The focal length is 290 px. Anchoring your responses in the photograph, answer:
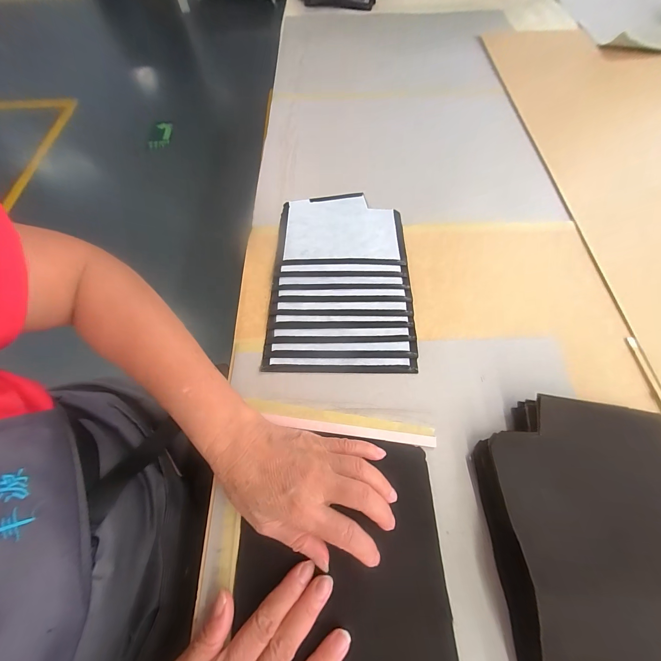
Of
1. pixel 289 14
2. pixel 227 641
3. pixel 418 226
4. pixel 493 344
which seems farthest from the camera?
pixel 289 14

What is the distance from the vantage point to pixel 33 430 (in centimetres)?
19.5

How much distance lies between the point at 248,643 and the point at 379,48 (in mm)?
1016

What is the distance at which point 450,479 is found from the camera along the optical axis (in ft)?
0.908

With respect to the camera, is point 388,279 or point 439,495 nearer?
point 439,495

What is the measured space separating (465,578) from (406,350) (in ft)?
0.674

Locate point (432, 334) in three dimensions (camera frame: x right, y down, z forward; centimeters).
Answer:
(11.9, 0.5, 34.2)

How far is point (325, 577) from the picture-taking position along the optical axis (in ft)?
0.776

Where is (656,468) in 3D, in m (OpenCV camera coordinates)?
(0.279, 0.118, 0.251)

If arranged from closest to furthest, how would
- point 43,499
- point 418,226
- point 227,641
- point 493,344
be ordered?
1. point 43,499
2. point 227,641
3. point 493,344
4. point 418,226

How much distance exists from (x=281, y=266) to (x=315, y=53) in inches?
27.64

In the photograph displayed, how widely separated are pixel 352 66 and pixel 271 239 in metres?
0.627

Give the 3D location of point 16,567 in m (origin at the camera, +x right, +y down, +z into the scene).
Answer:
(-0.177, 0.133, 0.165)

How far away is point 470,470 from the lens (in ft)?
0.911

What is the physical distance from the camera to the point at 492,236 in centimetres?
40.1

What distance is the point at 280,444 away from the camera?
255mm

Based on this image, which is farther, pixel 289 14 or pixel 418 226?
pixel 289 14

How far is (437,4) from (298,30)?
321 mm

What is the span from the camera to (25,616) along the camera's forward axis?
16.4 centimetres

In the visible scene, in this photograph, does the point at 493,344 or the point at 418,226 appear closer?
the point at 493,344

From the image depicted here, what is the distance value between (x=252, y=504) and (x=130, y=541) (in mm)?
145

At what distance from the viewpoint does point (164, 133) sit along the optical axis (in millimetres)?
1759

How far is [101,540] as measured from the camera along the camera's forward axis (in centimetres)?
25.1
